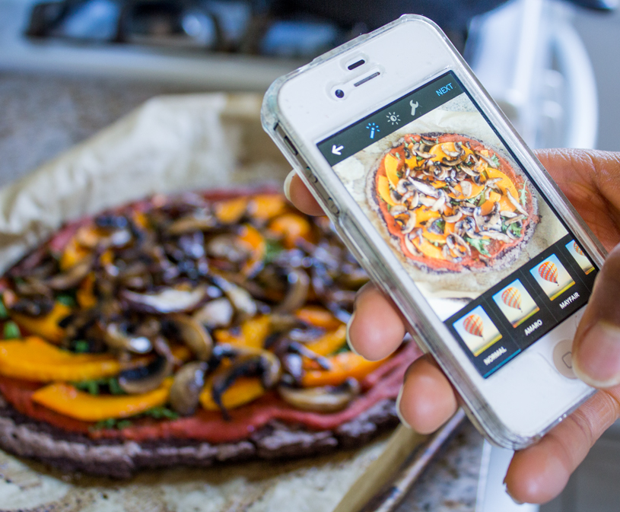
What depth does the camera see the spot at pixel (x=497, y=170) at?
21.4 cm
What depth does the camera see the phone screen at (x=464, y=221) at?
20.6 cm
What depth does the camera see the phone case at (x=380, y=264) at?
20.0 cm
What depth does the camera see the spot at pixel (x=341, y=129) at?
20.3 cm
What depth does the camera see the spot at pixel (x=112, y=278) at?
30.5 cm
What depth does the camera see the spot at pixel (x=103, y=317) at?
28.6 cm
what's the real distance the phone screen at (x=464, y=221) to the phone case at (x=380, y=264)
2.7 cm
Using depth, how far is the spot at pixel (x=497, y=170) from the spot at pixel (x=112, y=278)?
16.4 cm
